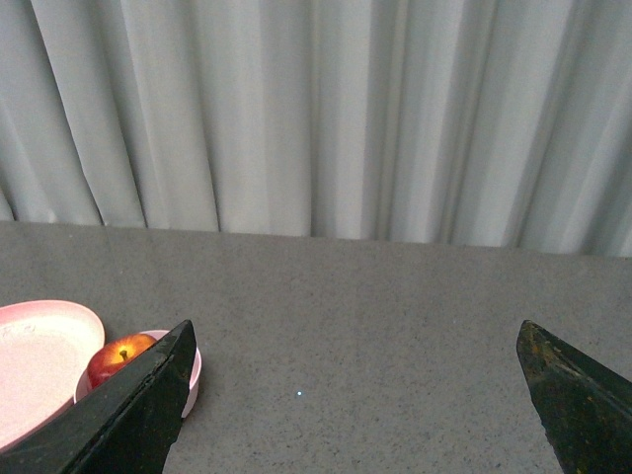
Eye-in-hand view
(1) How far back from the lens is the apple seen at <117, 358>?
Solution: 362 millimetres.
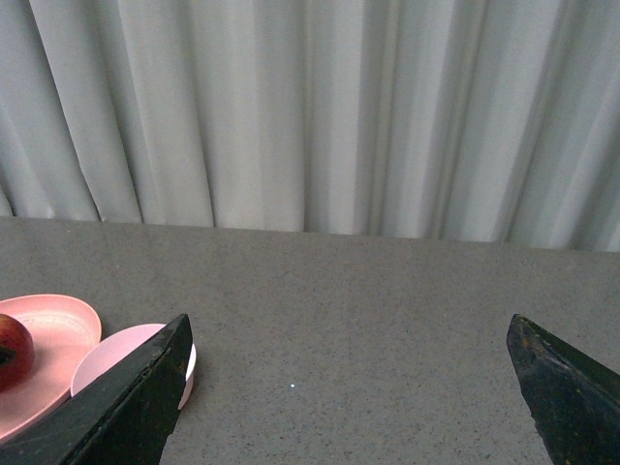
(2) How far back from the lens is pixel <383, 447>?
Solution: 369 millimetres.
